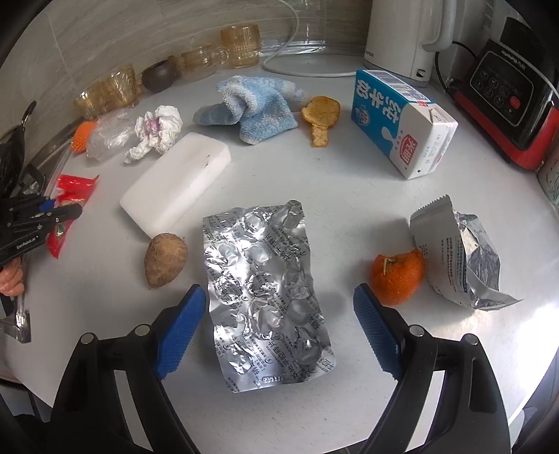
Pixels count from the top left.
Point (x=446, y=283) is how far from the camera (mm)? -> about 97mm
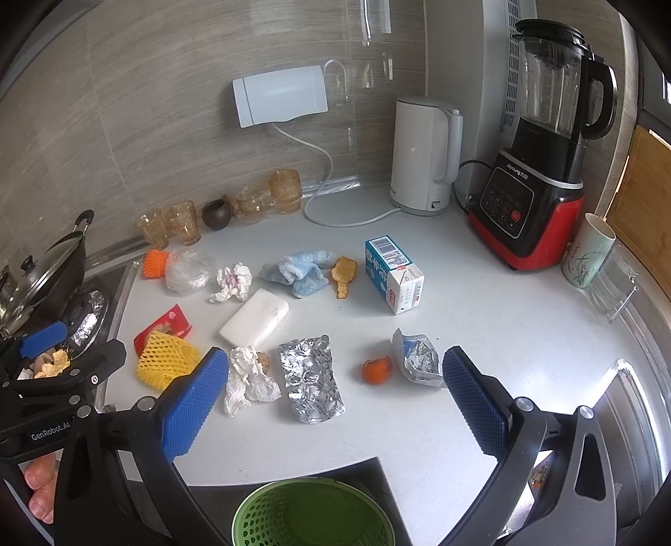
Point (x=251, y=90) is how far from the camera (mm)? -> about 397mm
